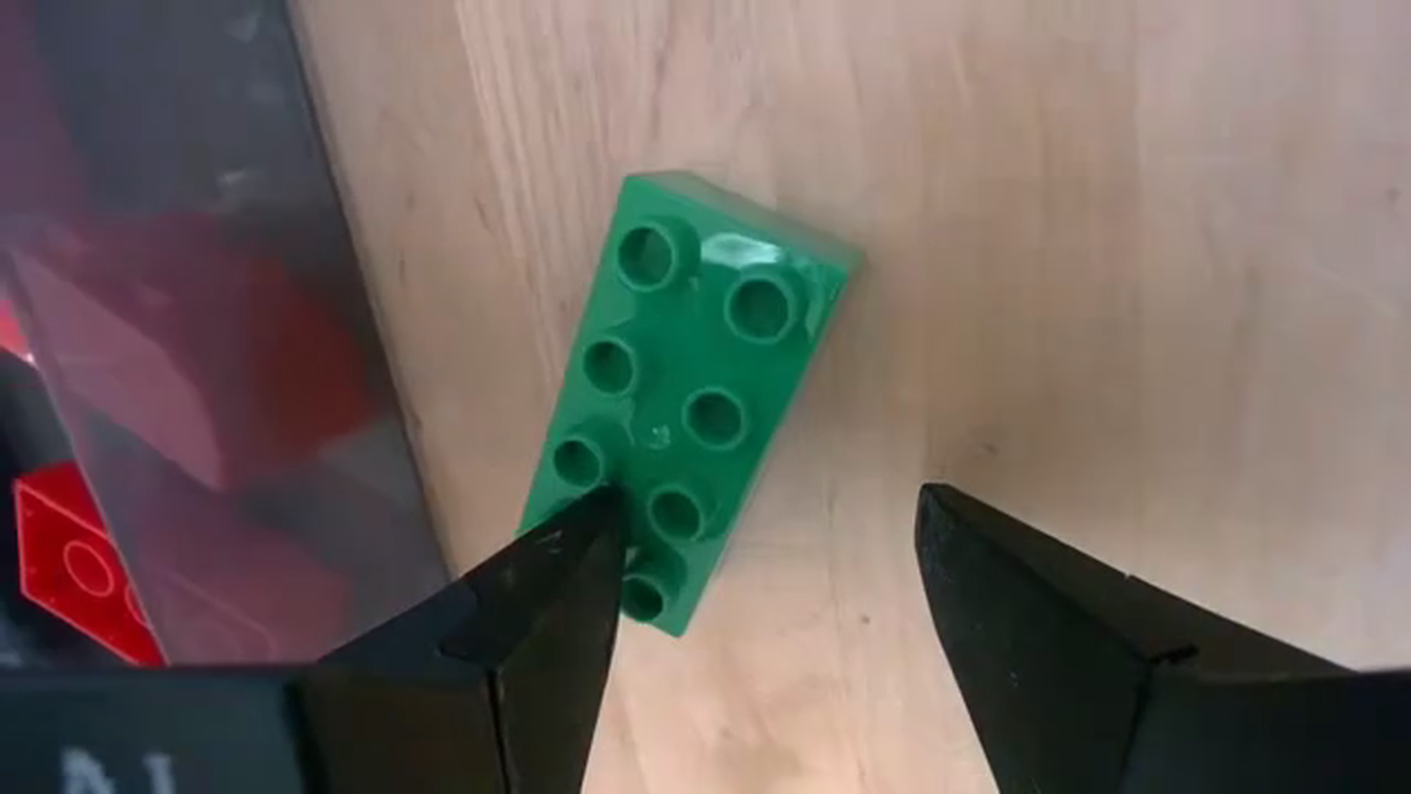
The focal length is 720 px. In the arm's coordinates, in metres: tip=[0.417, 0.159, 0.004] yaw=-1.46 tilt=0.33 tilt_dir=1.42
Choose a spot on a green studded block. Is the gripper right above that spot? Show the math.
Green studded block: at (688, 398)
Going straight down, the gripper lands at: (783, 517)
Gap right in the picture ≈ -0.010 m
Gap up in the picture ≈ 0.022 m
Picture right, in the arm's axes = (cos(yaw), sin(yaw)) = (cos(-1.46), sin(-1.46)) = (0.111, -0.994)
Picture up, in the arm's axes = (-sin(yaw), cos(yaw)) = (0.994, 0.111)
Move = gap right * picture right + gap up * picture up = -0.010 * (0.111, -0.994) + 0.022 * (0.994, 0.111) = (0.021, 0.012) m
Goal = tip + move = (0.417, 0.159) + (0.021, 0.012) = (0.438, 0.171) m
Distance to move = sqrt(0.021^2 + 0.012^2) = 0.024 m
Lined up (within 0.02 m)? 0.024 >= 0.02, so no
